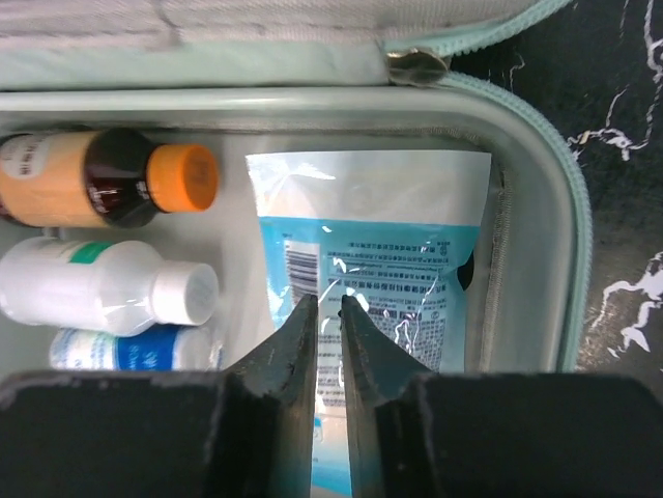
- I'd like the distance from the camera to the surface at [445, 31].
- 8.2 centimeters from the camera.
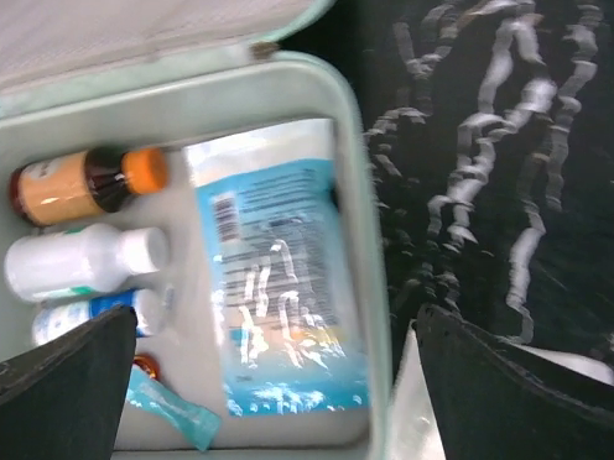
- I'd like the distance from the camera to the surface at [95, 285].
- 30.0 centimeters from the camera.
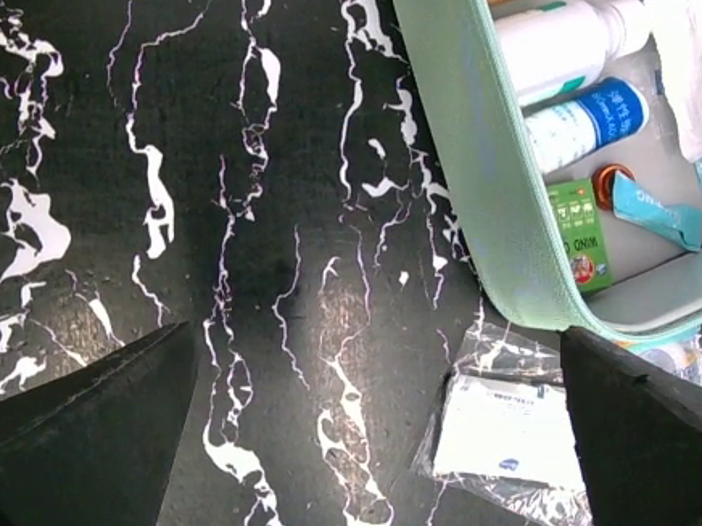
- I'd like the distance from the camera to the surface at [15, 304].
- 28.5 centimeters from the camera.
